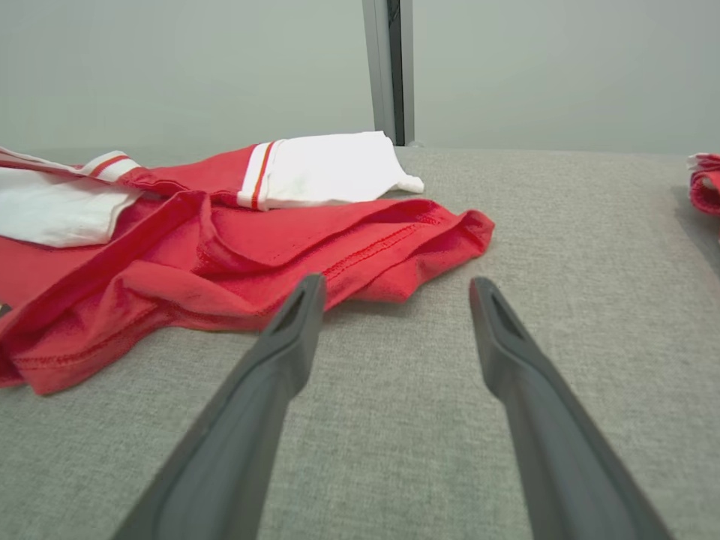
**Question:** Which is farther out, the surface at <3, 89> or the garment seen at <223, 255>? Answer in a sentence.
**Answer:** Of the pair the surface at <3, 89> and the garment seen at <223, 255>, the one farther out is the surface at <3, 89>.

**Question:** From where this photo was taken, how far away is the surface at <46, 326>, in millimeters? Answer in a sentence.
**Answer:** The range from the camera to the surface at <46, 326> is 173 millimeters.

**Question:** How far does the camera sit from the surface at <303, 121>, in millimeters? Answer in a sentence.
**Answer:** In camera coordinates, the surface at <303, 121> has a depth of 661 millimeters.

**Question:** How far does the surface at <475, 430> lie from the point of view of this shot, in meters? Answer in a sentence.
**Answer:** The surface at <475, 430> lies at roughly 0.131 meters from the camera.

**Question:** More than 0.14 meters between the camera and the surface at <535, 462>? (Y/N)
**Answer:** N

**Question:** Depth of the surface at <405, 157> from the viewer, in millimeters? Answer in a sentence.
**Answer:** Measured from the camera, the surface at <405, 157> is 327 millimeters away.

